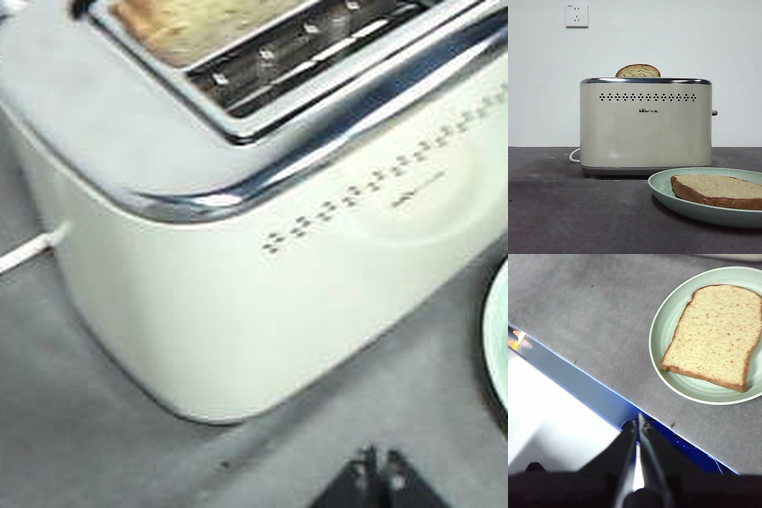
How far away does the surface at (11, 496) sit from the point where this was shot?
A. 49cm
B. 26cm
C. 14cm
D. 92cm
A. 49cm

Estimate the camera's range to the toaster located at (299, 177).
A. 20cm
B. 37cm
B. 37cm

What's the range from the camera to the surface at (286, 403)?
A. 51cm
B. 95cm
A. 51cm

